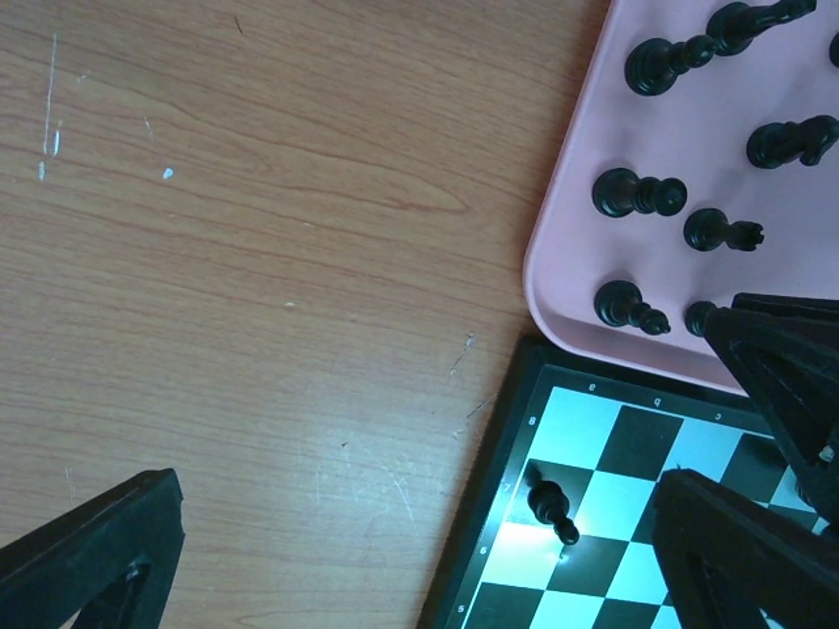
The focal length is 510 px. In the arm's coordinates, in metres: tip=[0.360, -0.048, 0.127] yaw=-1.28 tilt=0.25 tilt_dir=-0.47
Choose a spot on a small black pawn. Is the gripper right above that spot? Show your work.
Small black pawn: pixel (653, 68)
Going straight down, the gripper lands at: (367, 333)
Error right in the picture ≈ 0.102 m
Error up in the picture ≈ 0.098 m
Picture right, in the arm's axes = (cos(yaw), sin(yaw)) = (cos(-1.28), sin(-1.28)) = (0.287, -0.958)
Picture up, in the arm's axes = (-sin(yaw), cos(yaw)) = (0.958, 0.287)
Move = error right × picture right + error up × picture up = 0.102 × (0.287, -0.958) + 0.098 × (0.958, 0.287) = (0.123, -0.070) m
New position = tip + move = (0.360, -0.048) + (0.123, -0.070) = (0.483, -0.118) m
Distance to move = √(0.123² + (-0.070)²) = 0.142 m
Lined up (within 0.02 m)? 0.142 ≥ 0.02, so no
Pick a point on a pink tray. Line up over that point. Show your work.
Pink tray: pixel (686, 134)
Going straight down, the gripper lands at: (367, 333)
Error right in the picture ≈ 0.126 m
Error up in the picture ≈ 0.076 m
Picture right, in the arm's axes = (cos(yaw), sin(yaw)) = (cos(-1.28), sin(-1.28)) = (0.287, -0.958)
Picture up, in the arm's axes = (-sin(yaw), cos(yaw)) = (0.958, 0.287)
Move = error right × picture right + error up × picture up = 0.126 × (0.287, -0.958) + 0.076 × (0.958, 0.287) = (0.109, -0.099) m
New position = tip + move = (0.360, -0.048) + (0.109, -0.099) = (0.469, -0.147) m
Distance to move = √(0.109² + (-0.099)²) = 0.147 m
Lined up to begin with (within 0.02 m)? 0.147 ≥ 0.02, so no
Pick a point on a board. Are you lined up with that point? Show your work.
Board: pixel (598, 429)
Going straight down, the gripper lands at: (367, 333)
Error right in the picture ≈ 0.094 m
Error up in the picture ≈ -0.043 m
Picture right, in the arm's axes = (cos(yaw), sin(yaw)) = (cos(-1.28), sin(-1.28)) = (0.287, -0.958)
Picture up, in the arm's axes = (-sin(yaw), cos(yaw)) = (0.958, 0.287)
Move = error right × picture right + error up × picture up = 0.094 × (0.287, -0.958) + (-0.043) × (0.958, 0.287) = (-0.014, -0.102) m
New position = tip + move = (0.360, -0.048) + (-0.014, -0.102) = (0.346, -0.150) m
Distance to move = √((-0.014)² + (-0.102)²) = 0.103 m
Lined up (within 0.02 m)? 0.103 ≥ 0.02, so no
